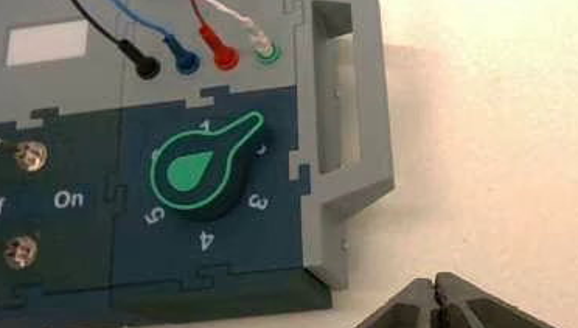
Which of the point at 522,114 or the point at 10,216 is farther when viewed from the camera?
the point at 522,114

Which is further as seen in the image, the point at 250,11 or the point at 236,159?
the point at 250,11

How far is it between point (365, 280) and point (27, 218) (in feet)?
0.629

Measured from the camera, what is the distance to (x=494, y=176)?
406mm

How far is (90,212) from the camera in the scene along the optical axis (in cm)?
36.8

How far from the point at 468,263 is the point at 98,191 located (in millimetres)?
214

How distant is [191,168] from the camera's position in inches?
13.31

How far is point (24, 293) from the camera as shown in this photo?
1.189 feet

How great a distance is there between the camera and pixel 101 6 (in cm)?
41.4

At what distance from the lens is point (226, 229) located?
1.128 ft

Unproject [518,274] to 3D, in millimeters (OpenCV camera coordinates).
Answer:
(138, 67, 381)

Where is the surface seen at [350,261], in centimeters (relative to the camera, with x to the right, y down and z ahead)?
(4.0, 6.1, 41.2)

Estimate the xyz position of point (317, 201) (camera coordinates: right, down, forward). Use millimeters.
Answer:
(16, 19, 336)

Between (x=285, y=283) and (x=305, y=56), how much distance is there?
12.3 cm

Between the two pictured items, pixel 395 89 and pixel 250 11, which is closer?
pixel 250 11

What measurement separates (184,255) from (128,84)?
0.354 feet

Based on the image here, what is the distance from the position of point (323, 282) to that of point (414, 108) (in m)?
0.141

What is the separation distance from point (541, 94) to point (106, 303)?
28.8cm

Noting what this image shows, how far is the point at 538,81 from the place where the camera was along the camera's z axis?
41.9 cm

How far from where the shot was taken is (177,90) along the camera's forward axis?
380 millimetres

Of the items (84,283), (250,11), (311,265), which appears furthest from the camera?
(250,11)

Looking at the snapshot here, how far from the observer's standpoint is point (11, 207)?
382 mm

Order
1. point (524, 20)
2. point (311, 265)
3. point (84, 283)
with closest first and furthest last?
1. point (311, 265)
2. point (84, 283)
3. point (524, 20)
